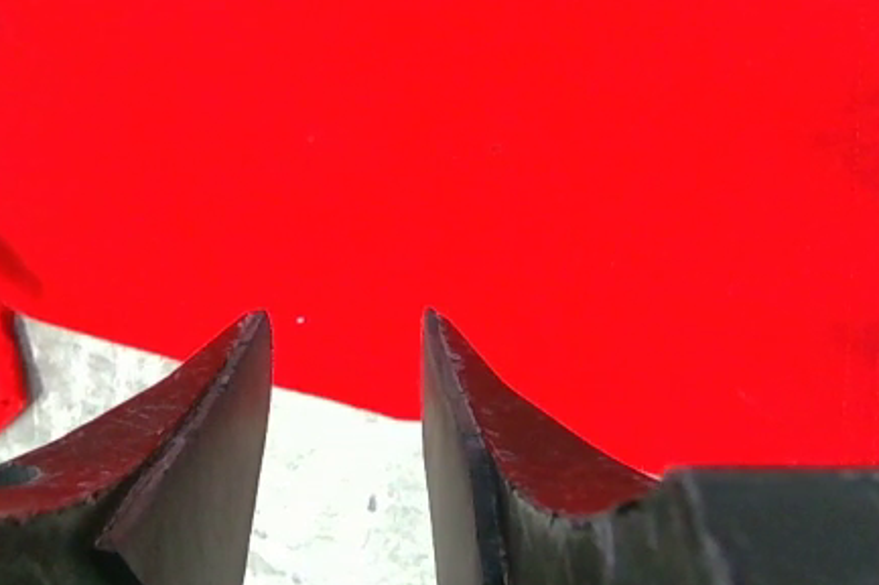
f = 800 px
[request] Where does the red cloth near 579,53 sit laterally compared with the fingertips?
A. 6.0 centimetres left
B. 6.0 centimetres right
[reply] B
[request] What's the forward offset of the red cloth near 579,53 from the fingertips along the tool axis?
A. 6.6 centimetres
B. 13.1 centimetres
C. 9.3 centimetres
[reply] C
